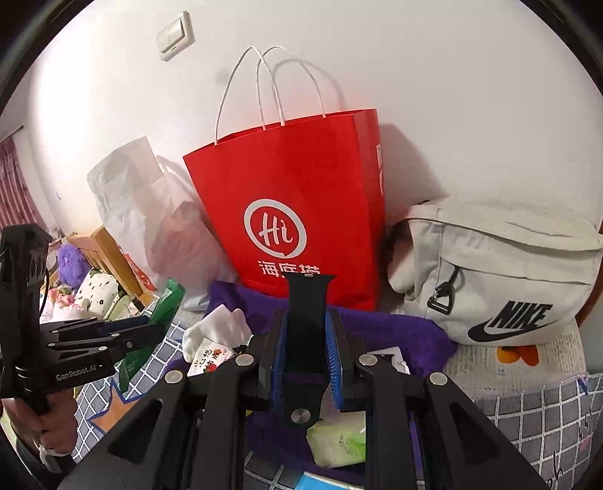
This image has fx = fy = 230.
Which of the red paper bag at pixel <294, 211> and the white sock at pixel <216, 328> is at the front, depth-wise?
the red paper bag
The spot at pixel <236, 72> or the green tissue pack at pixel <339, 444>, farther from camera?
the spot at pixel <236, 72>
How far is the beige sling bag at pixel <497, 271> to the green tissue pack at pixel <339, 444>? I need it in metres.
0.241 metres
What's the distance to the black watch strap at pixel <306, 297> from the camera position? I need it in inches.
4.8 inches
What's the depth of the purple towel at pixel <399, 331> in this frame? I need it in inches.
10.6 inches
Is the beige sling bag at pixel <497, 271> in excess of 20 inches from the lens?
nope
